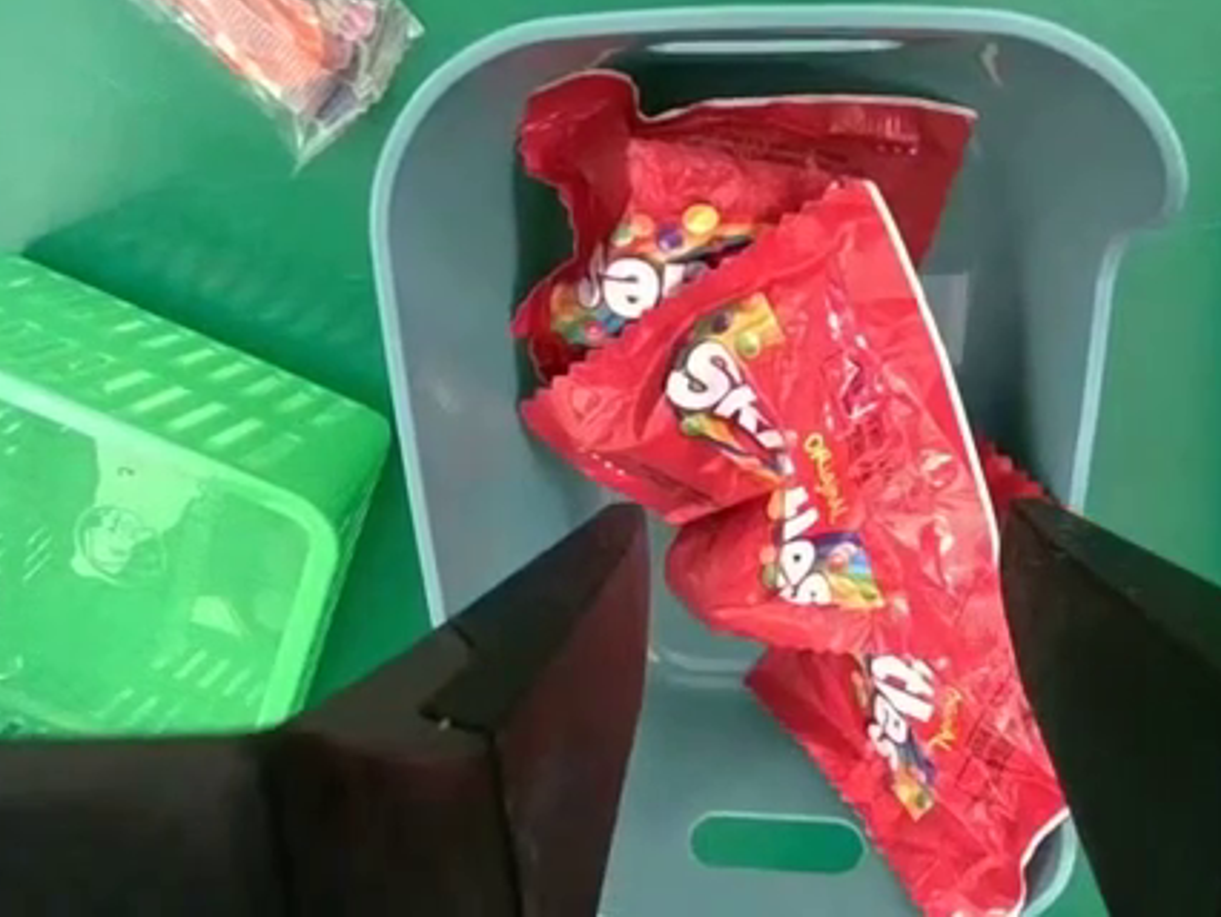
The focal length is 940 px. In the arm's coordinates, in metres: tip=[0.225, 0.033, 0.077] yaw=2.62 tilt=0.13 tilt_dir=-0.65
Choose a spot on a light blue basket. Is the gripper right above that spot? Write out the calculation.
Light blue basket: pixel (1073, 170)
Spot straight below the gripper: (831, 412)
Gap right in the image ≈ 0.034 m
Gap up in the image ≈ 0.040 m
Image right, in the arm's axes = (cos(yaw), sin(yaw)) = (cos(2.62), sin(2.62)) = (-0.867, 0.498)
Image up, in the arm's axes = (-sin(yaw), cos(yaw)) = (-0.498, -0.867)
Move = gap right * image right + gap up * image up = 0.034 * (-0.867, 0.498) + 0.040 * (-0.498, -0.867) = (-0.049, -0.018) m
Goal = tip + move = (0.225, 0.033) + (-0.049, -0.018) = (0.176, 0.015) m
Distance to move = sqrt((-0.049)^2 + (-0.018)^2) = 0.052 m
Lined up (within 0.02 m)? 0.052 >= 0.02, so no
